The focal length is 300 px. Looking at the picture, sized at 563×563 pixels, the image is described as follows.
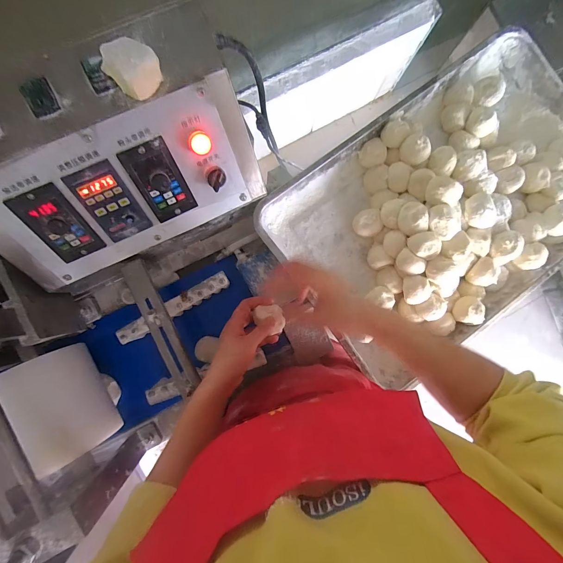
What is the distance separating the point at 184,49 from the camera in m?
0.350

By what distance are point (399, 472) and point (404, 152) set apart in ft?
1.562

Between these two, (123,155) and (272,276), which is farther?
(272,276)

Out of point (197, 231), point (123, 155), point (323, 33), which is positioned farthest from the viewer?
point (323, 33)

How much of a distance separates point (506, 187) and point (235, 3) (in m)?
0.834

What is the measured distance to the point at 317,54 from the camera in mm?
988

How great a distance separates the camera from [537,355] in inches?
55.49

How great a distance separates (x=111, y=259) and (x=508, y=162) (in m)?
0.673

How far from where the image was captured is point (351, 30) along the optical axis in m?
0.995

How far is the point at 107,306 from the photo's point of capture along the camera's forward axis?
0.553 meters

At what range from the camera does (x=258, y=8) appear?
84.6cm

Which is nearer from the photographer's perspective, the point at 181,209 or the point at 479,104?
the point at 181,209

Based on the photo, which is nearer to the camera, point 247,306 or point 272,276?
point 247,306

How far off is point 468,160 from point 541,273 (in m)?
0.236

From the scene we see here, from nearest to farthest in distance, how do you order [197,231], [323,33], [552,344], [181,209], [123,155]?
[123,155] < [181,209] < [197,231] < [323,33] < [552,344]

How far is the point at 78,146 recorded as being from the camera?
0.343 metres

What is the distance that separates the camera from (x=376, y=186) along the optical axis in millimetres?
532

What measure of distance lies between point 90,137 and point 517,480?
1.632 ft

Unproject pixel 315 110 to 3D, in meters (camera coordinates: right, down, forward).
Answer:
(0.146, -0.744, 1.325)

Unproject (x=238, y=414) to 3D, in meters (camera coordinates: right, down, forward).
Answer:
(-0.059, 0.181, 0.414)

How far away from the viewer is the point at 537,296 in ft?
4.728

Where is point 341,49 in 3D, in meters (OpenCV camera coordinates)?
(0.199, -0.763, 1.001)

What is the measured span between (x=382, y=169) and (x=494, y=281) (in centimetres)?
26.6
